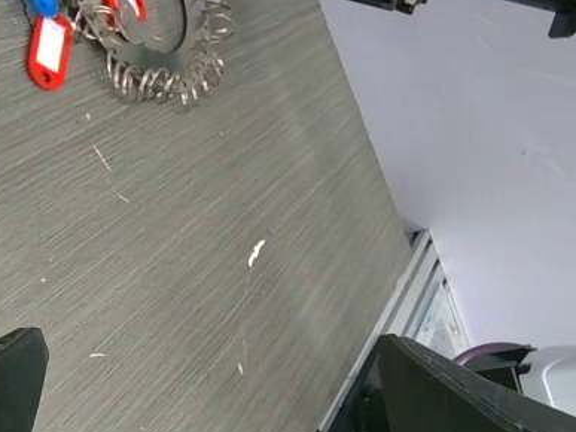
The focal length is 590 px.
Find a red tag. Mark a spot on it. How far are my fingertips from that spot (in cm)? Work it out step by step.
Where the fingertips would meet: at (210, 343), depth: about 14.9 cm
Red tag: at (51, 42), depth: about 31.7 cm
Forward = object depth - fingertip depth = 31.7 - 14.9 = 16.8 cm
Right of the fingertips: about -8.9 cm
Down from the fingertips: about -14.5 cm
Distance = sqrt(forward^2 + right^2 + down^2) = sqrt(16.8^2 + (-8.9)^2 + (-14.5)^2) = 23.9 cm
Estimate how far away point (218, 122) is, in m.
0.434
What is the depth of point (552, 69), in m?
0.574
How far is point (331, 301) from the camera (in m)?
0.522
